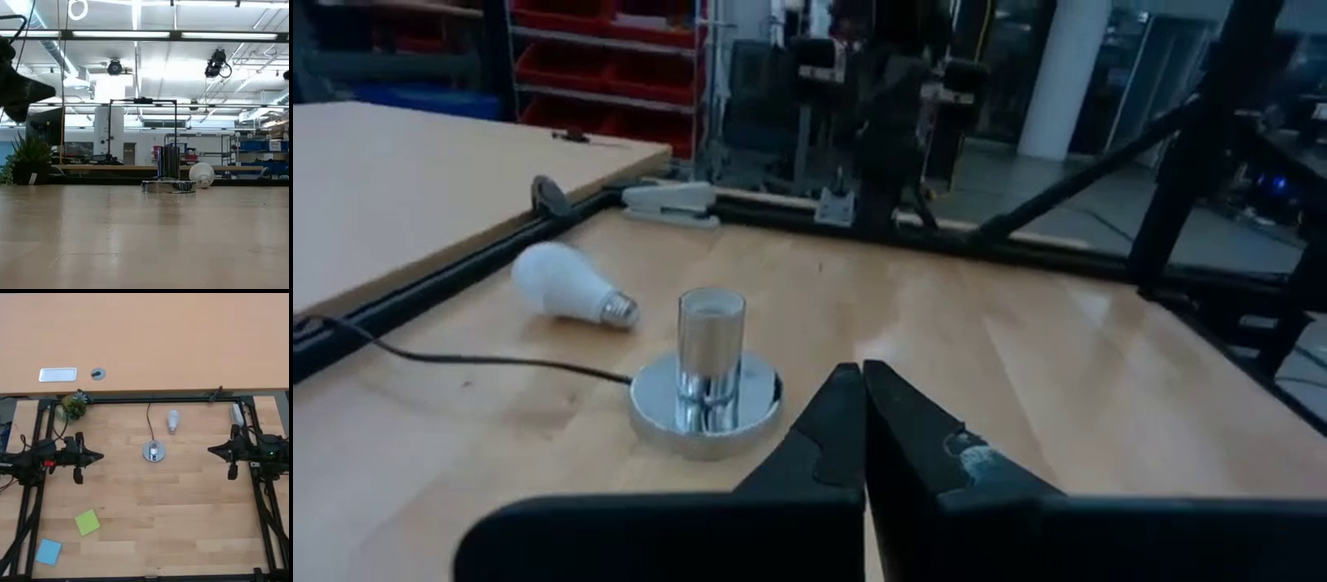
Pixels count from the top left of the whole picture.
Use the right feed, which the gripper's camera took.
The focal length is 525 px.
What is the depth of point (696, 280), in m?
0.532
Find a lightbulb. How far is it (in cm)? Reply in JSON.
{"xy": [568, 283], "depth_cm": 41.0}
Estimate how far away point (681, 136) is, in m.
3.671
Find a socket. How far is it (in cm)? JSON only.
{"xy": [709, 379], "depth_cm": 31.3}
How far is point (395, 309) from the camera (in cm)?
38.9
